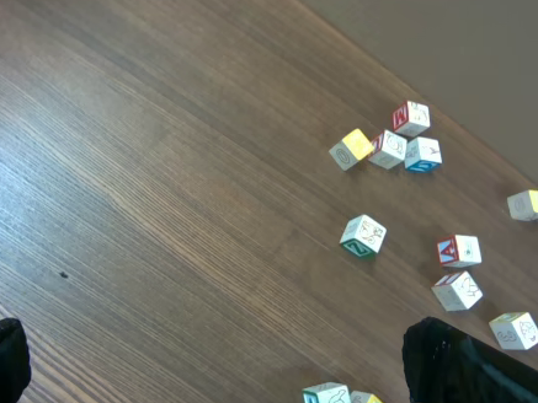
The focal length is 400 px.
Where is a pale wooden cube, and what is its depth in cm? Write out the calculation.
Position in the image: (527, 203)
Edge pixels: (525, 191), (532, 219)
Apparent span = sqrt((532 - 525)**2 + (219 - 191)**2) = 29 px
Real span ~ 3.7 cm
Depth = focal length * real span / apparent span = 400 * 3.7 / 29 = 51.0 cm
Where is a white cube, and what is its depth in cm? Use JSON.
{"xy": [513, 327], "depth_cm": 41.7}
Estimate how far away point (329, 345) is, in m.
0.38
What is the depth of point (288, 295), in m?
0.39
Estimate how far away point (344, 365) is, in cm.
38.1
